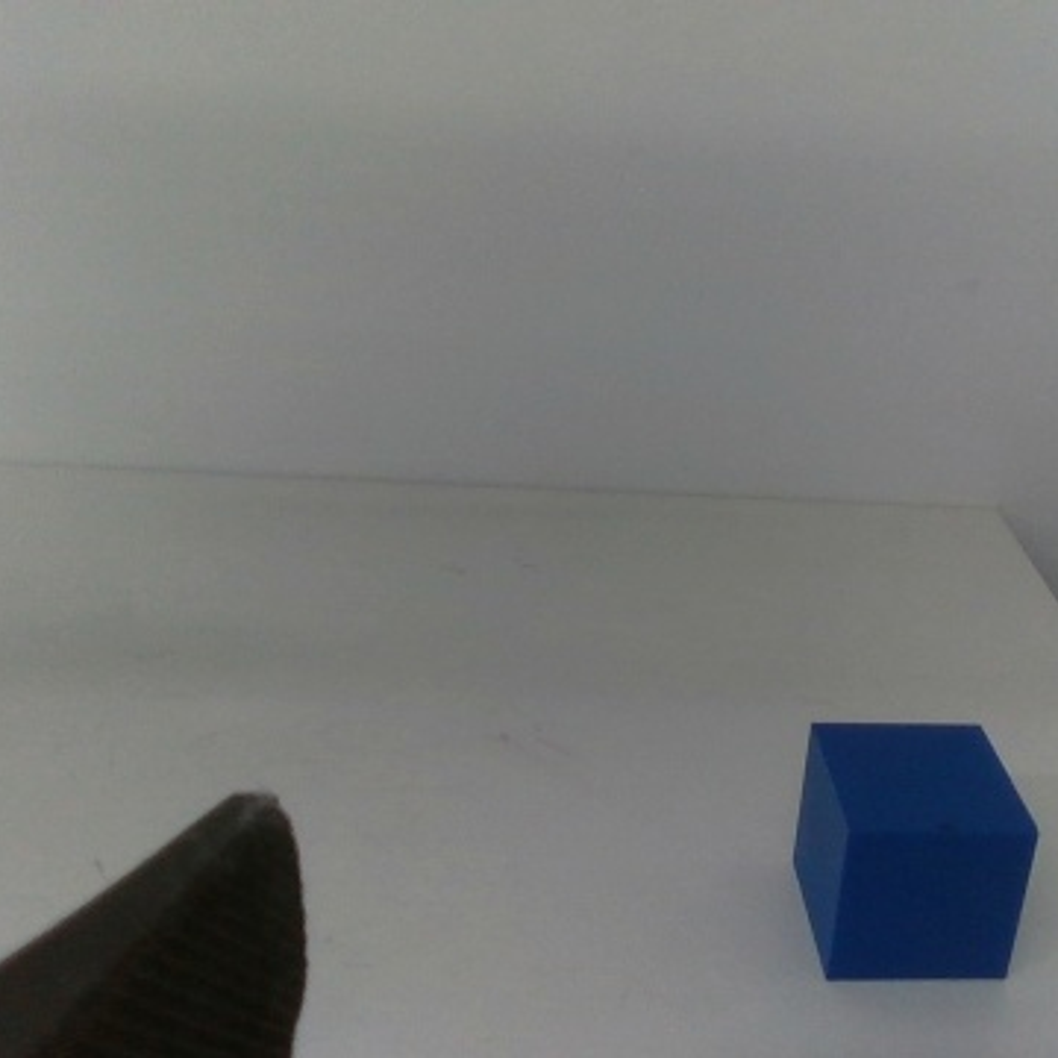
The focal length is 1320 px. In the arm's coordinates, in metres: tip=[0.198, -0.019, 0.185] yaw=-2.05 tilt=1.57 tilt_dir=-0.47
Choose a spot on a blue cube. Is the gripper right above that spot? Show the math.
Blue cube: at (918, 836)
Going straight down, the gripper lands: below the image
Offset right in the image ≈ 0.068 m
Offset up in the image ≈ 0.186 m
Image right, in the arm's axes = (cos(yaw), sin(yaw)) = (cos(-2.05), sin(-2.05)) = (-0.461, -0.887)
Image up, in the arm's axes = (-sin(yaw), cos(yaw)) = (0.887, -0.461)
Move = offset right · image right + offset up · image up = 0.068 · (-0.461, -0.887) + 0.186 · (0.887, -0.461) = (0.134, -0.146) m
New position = tip + move = (0.198, -0.019) + (0.134, -0.146) = (0.332, -0.165) m
Length of the move = √(0.134² + (-0.146)²) = 0.198 m
Lined up (within 0.02 m)? 0.198 ≥ 0.02, so no
